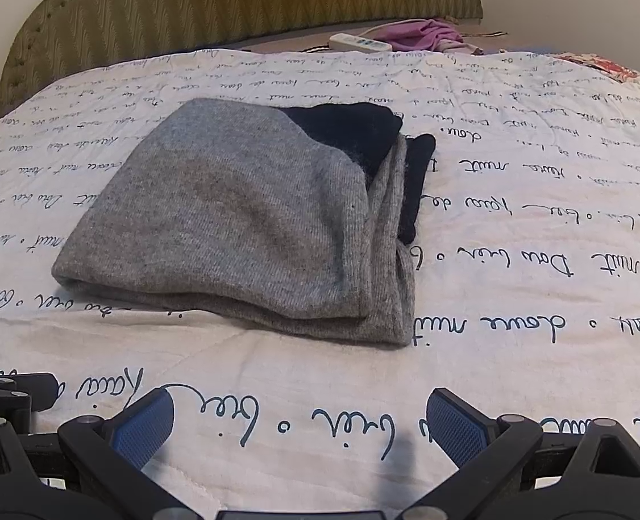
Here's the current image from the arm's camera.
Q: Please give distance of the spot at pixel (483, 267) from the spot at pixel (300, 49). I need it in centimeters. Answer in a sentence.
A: distance from the spot at pixel (483, 267) to the spot at pixel (300, 49) is roughly 95.7 cm
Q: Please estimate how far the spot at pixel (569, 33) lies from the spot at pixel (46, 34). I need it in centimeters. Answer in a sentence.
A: The Euclidean distance from the spot at pixel (569, 33) to the spot at pixel (46, 34) measures 202.8 cm.
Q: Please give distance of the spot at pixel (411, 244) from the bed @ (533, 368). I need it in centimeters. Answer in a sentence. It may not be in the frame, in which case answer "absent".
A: The bed @ (533, 368) lies at a distance from the spot at pixel (411, 244) of about 11.5 cm.
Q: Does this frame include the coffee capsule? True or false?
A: False.
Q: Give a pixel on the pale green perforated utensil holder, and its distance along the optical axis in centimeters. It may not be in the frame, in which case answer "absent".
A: absent
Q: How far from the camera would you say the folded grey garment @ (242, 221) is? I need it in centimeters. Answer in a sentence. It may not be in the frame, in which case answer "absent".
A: The camera depth at the folded grey garment @ (242, 221) is 24.5 cm.
